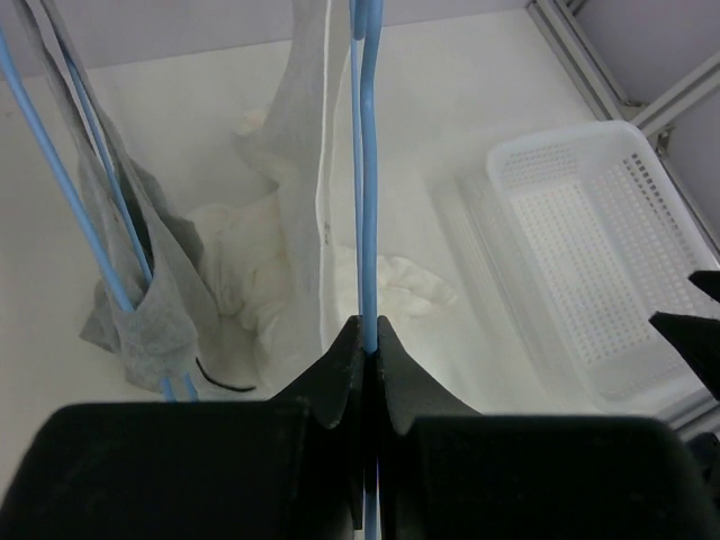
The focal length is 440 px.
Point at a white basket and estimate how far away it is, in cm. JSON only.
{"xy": [593, 241], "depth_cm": 66.6}
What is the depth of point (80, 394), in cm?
46.3
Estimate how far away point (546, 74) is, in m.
0.76
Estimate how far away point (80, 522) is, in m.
0.03
